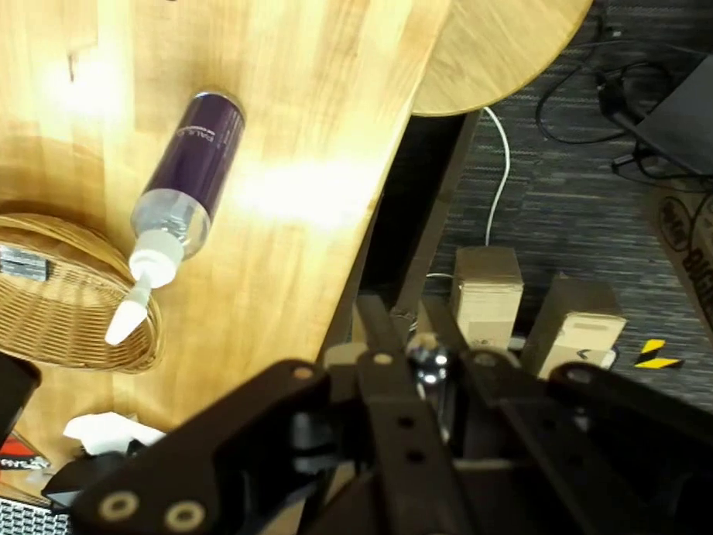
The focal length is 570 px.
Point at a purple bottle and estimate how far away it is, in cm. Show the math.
Location: (173, 215)
Endpoints: (134, 208), (207, 234)
Size in the image = sqrt((207 - 134)**2 + (234 - 208)**2) = 77 px
True size ~ 4.5 cm
Depth = focal length * true size / size in the image = 570 * 4.5 / 77 = 33.3 cm
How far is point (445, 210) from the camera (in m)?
1.140
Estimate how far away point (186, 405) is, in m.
0.773
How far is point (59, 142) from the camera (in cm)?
48.8
